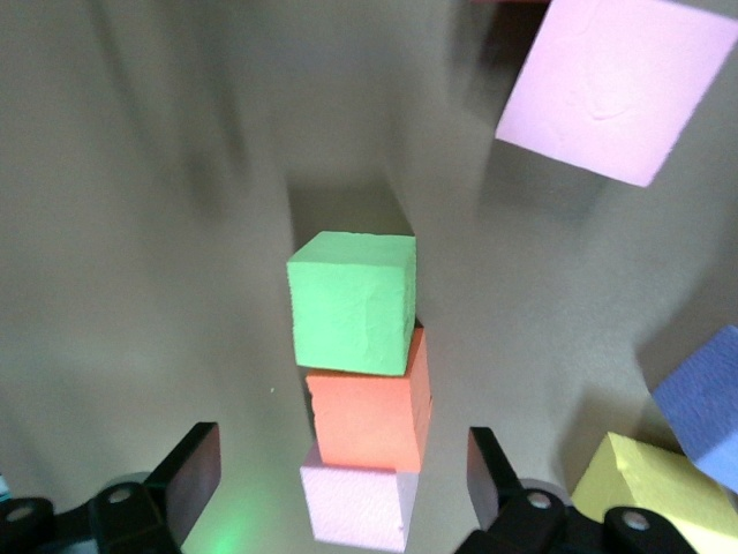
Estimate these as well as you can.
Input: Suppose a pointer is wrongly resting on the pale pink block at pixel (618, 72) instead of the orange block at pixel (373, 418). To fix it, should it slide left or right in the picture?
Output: left
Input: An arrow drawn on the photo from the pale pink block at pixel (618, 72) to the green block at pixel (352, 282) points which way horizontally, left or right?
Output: left
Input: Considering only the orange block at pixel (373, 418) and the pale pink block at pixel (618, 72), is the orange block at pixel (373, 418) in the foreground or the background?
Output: the background
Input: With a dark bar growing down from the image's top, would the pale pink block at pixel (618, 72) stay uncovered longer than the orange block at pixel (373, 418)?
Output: no
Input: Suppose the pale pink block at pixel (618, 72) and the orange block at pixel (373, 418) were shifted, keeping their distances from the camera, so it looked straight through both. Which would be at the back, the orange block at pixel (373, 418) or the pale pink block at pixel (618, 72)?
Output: the orange block
